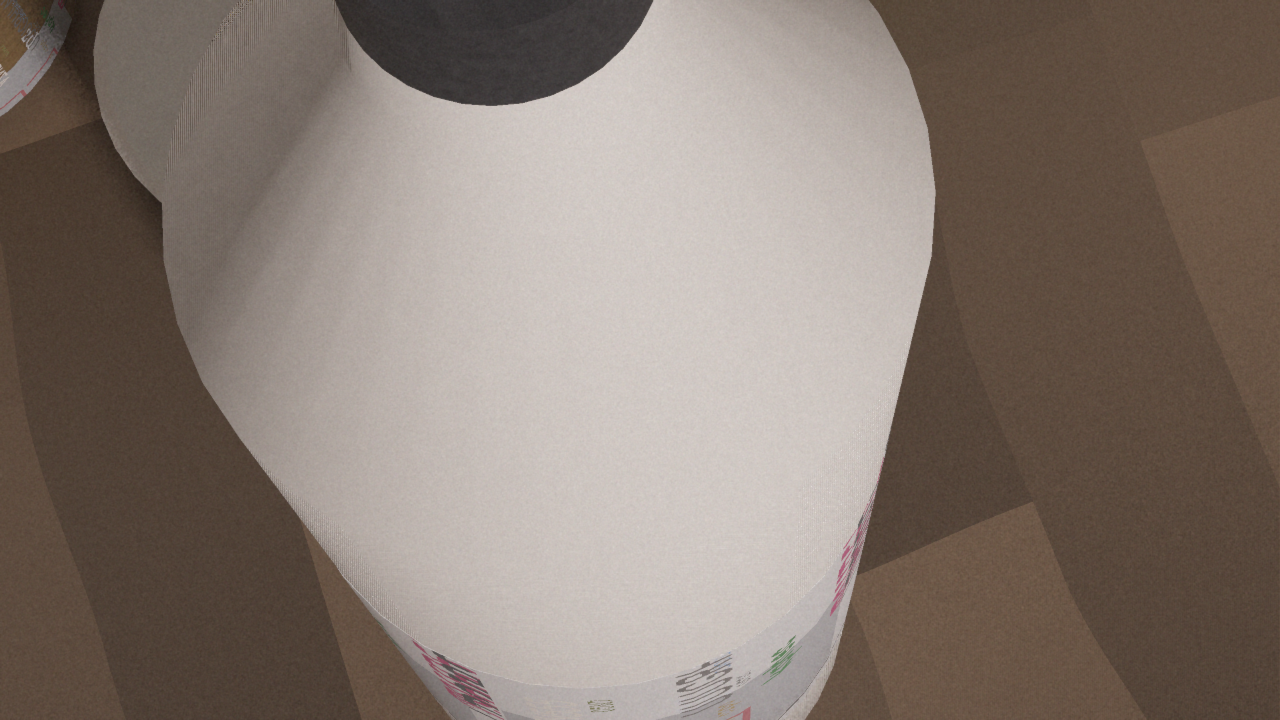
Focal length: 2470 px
How far back from the lens is pixel <960, 633>? (in cm) Format: JSON
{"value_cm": 49.8}
How much distance lies between pixel <740, 313> and pixel <1185, 131>, point to point? (in cm) Format: JSON
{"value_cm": 30.0}
Which of the two, pixel <740, 313> or pixel <918, 658>, is further from the camera? Format: JSON
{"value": "pixel <918, 658>"}
